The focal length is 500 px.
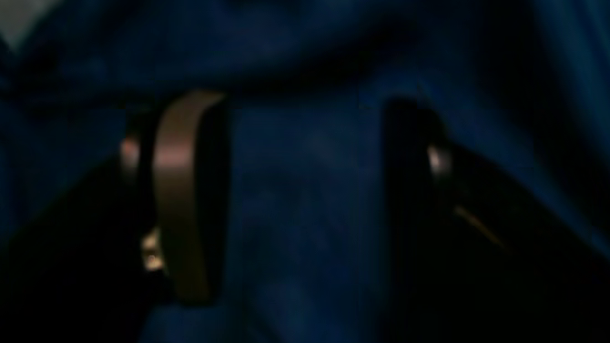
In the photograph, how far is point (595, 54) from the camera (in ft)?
0.351

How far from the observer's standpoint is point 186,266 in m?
0.084

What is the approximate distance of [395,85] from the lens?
14.1 centimetres

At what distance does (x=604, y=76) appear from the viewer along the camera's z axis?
0.106 meters
